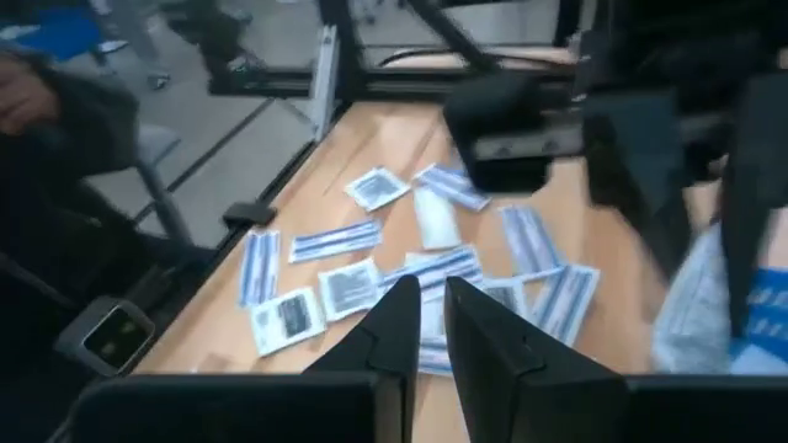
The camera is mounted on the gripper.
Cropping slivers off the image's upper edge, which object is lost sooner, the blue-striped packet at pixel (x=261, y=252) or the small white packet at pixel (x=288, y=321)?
The blue-striped packet

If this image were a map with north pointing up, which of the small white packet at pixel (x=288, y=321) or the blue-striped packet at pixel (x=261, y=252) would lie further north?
The blue-striped packet

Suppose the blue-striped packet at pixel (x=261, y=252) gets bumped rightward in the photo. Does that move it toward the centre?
Yes

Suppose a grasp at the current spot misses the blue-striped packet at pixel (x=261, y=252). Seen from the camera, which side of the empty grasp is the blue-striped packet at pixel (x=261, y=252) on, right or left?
Left

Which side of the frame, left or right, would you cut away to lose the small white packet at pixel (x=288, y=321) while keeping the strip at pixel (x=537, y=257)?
Left

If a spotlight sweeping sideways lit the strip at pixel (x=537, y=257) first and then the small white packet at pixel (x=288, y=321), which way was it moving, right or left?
Left

